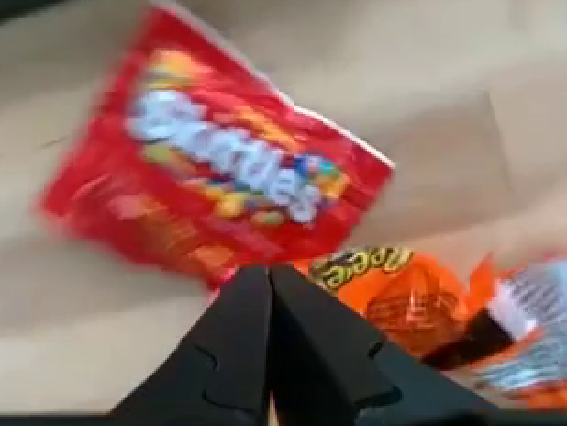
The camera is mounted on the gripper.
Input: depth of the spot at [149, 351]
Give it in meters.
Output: 0.186 meters
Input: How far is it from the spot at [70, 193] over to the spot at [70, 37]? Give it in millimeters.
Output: 49 millimeters
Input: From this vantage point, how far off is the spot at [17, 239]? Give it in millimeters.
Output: 181 millimeters
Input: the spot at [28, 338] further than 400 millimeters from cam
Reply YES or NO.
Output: NO
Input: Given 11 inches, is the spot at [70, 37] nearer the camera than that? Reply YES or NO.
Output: YES
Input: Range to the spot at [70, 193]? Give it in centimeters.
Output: 16.4 centimeters
